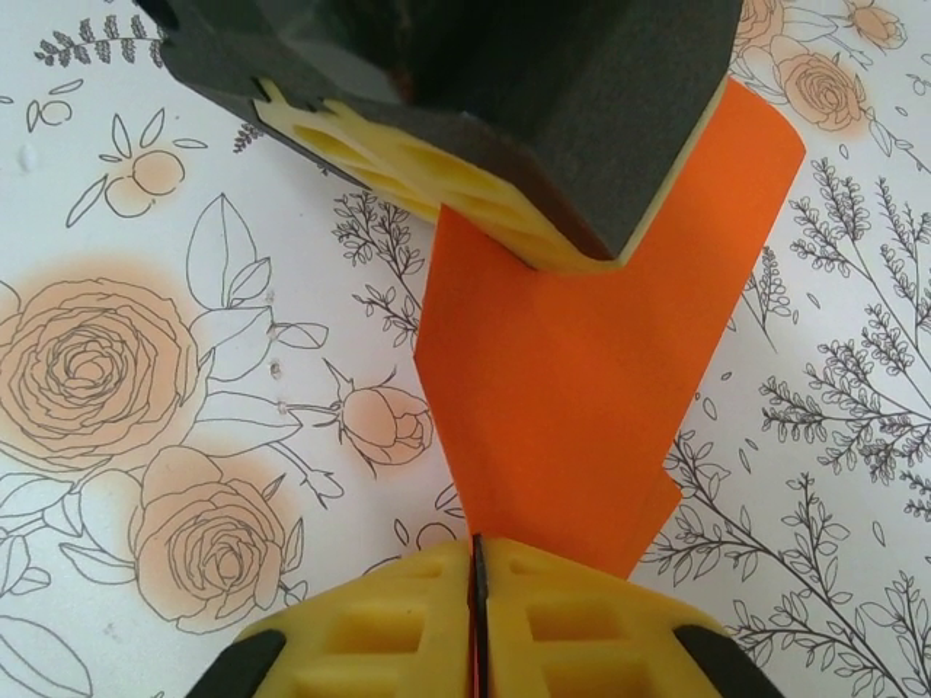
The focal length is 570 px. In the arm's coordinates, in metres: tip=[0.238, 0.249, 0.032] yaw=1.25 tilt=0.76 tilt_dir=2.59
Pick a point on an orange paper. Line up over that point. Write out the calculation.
Orange paper: at (560, 378)
Spot straight below the gripper: (454, 557)
Error right in the picture ≈ 0.021 m
Error up in the picture ≈ 0.035 m
Picture right, in the arm's axes = (cos(yaw), sin(yaw)) = (cos(1.25), sin(1.25)) = (0.315, 0.949)
Picture up, in the arm's axes = (-sin(yaw), cos(yaw)) = (-0.949, 0.315)
Move = error right × picture right + error up × picture up = 0.021 × (0.315, 0.949) + 0.035 × (-0.949, 0.315) = (-0.027, 0.031) m
Target = tip + move = (0.238, 0.249) + (-0.027, 0.031) = (0.211, 0.280) m
Distance to move = √((-0.027)² + 0.031²) = 0.041 m
Lined up before the move (within 0.02 m)? 0.041 ≥ 0.02, so no
